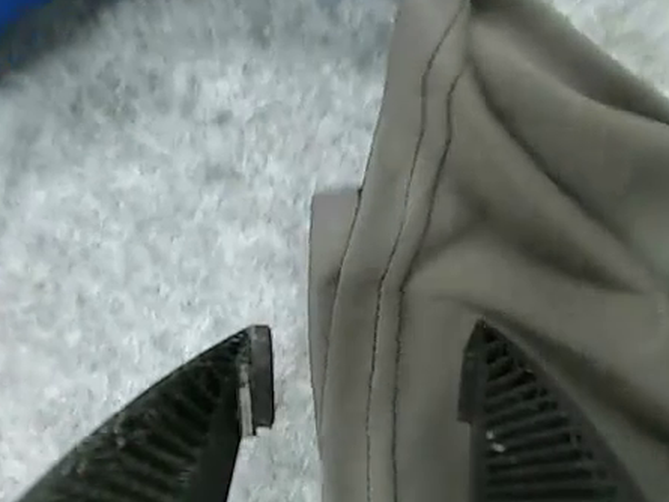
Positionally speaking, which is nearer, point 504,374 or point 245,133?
point 504,374

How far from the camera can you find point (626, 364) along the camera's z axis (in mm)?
159

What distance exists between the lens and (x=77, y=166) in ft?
0.530

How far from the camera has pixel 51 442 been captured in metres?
0.163

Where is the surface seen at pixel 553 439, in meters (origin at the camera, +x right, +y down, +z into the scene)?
(0.031, 0.027, 0.099)

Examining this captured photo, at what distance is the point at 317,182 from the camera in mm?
172

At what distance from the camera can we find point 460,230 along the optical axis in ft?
0.531

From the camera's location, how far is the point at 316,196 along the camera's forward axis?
0.561 feet

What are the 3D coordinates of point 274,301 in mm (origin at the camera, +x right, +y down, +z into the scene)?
(-15, 13, 171)

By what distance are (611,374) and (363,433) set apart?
58 mm

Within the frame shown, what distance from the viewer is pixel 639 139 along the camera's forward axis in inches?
6.19

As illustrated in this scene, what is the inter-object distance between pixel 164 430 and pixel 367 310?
0.066m

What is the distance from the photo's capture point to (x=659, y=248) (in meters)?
0.162

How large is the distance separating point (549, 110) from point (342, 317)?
0.218 ft

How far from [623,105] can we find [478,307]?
0.059 meters

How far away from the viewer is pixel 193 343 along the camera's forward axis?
0.168 meters

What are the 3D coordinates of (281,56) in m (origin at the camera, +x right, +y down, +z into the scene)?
(-0.013, -0.049, 0.169)

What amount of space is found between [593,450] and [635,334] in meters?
0.071

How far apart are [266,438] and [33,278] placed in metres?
0.069

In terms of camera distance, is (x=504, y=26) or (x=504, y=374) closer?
(x=504, y=374)

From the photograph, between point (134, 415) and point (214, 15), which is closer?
point (134, 415)
